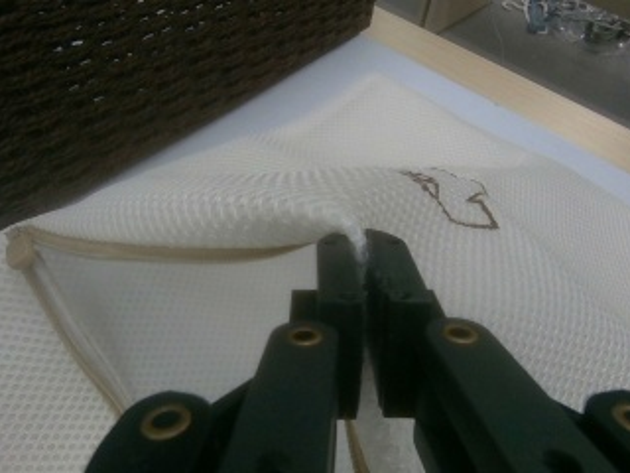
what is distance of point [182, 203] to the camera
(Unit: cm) 14.8 centimeters
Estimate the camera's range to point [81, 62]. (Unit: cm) 22.7 centimeters
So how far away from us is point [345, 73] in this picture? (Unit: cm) 37.6 centimeters
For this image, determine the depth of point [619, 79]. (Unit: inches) 67.8 inches
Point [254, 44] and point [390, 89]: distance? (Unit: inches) 4.4 inches
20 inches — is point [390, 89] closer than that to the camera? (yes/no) Yes
